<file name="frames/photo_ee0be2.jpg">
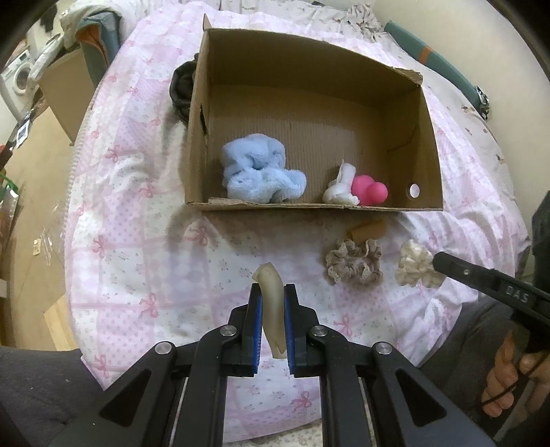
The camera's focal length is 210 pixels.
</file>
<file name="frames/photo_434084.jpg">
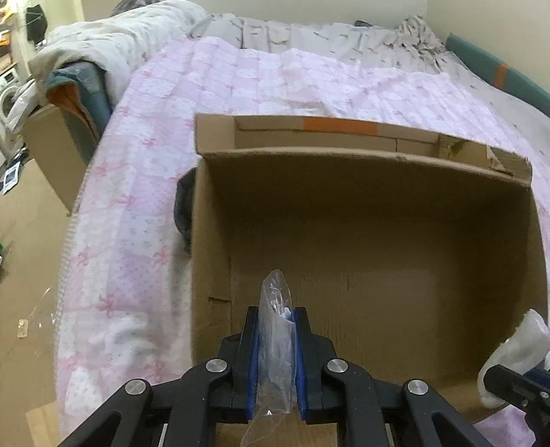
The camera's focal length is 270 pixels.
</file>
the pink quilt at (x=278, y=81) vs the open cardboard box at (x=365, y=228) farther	The pink quilt
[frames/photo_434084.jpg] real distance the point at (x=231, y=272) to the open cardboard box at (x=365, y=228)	0.13 m
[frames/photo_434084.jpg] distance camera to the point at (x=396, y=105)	0.52 m
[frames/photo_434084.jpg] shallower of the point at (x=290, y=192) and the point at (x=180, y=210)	The point at (x=290, y=192)
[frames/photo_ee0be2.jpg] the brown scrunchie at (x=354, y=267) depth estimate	0.22 m
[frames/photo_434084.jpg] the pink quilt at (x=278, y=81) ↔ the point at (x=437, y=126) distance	0.39 m
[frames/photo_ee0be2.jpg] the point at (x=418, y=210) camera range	0.19 m
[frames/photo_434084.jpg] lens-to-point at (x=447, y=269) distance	0.23 m
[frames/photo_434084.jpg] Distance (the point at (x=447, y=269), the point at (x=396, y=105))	0.44 m
